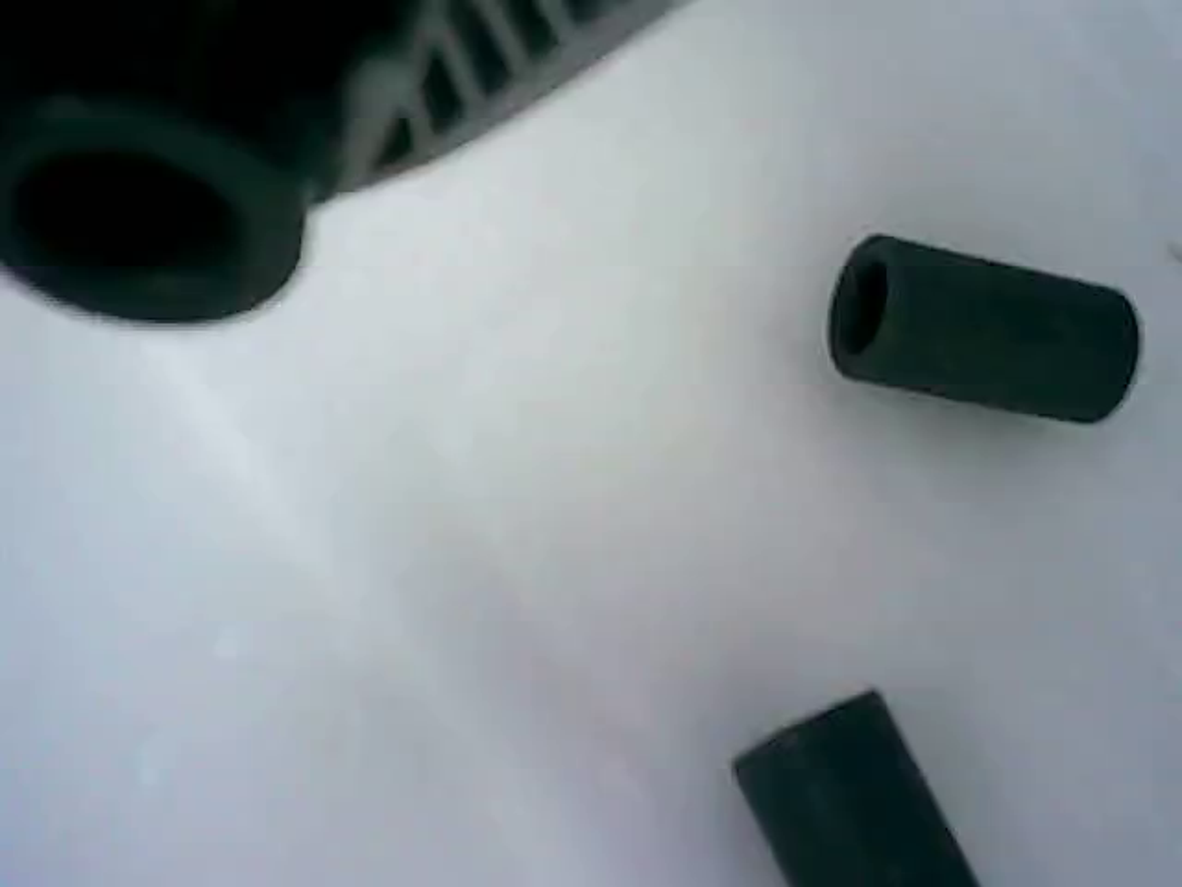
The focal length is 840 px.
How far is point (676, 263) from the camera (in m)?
0.117
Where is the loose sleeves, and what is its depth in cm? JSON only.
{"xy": [979, 331], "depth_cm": 10.6}
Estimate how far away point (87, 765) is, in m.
0.085
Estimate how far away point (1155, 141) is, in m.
0.151
